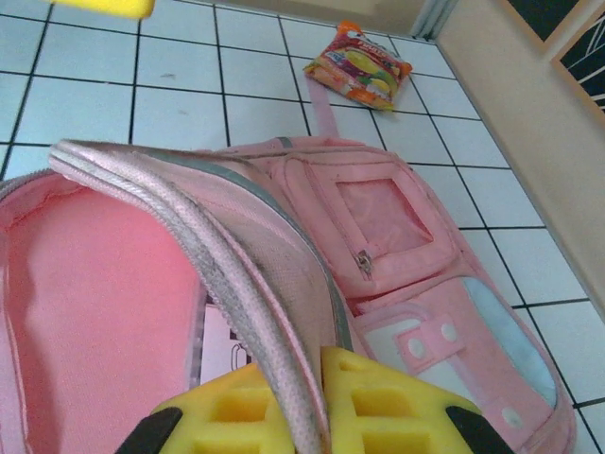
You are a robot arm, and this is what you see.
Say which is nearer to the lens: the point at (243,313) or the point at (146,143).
The point at (243,313)

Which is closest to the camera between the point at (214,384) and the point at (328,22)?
The point at (214,384)

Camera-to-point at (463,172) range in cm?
~49.8 centimeters

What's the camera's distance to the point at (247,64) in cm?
~49.9 centimeters

